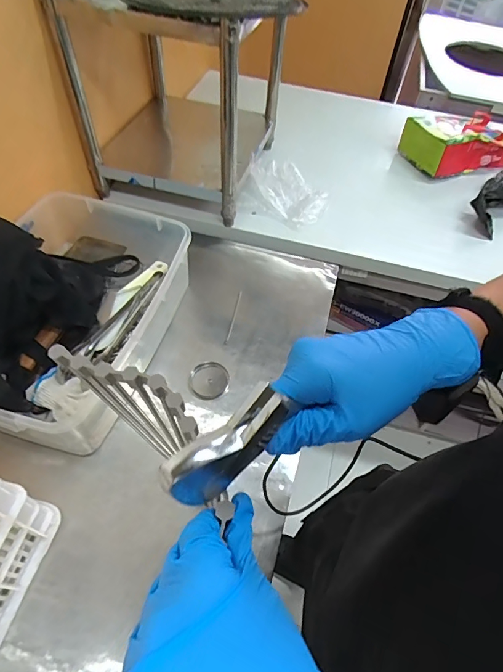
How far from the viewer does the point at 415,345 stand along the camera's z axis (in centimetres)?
26.6

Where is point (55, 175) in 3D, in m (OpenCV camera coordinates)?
(-0.394, -0.321, 0.822)

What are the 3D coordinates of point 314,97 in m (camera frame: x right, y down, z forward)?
(0.197, -0.736, 1.256)

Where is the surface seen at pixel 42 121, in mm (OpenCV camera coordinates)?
(-389, -400, 767)

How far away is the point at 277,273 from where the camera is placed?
877 millimetres

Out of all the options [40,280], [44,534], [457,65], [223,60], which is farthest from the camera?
[457,65]

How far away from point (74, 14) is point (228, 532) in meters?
0.840

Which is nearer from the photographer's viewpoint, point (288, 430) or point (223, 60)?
point (288, 430)

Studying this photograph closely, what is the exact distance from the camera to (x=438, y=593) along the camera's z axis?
0.246 meters

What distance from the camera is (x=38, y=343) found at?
2.066 feet

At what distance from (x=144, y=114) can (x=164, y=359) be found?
737 millimetres

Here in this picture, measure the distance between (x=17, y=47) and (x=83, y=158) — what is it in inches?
8.34

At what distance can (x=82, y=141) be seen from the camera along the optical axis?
2.803 ft

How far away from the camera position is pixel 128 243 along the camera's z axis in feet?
2.710

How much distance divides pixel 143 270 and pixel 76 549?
51.5 centimetres

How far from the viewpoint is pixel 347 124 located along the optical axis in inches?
48.93

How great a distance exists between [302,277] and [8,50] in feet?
2.125

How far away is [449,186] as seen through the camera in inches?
41.79

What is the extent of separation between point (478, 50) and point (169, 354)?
6.984 feet

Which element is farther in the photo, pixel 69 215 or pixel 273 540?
pixel 69 215

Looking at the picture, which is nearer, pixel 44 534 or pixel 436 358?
pixel 436 358

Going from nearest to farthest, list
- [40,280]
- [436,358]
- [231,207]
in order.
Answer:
1. [436,358]
2. [40,280]
3. [231,207]

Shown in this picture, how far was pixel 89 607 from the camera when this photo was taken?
509 millimetres
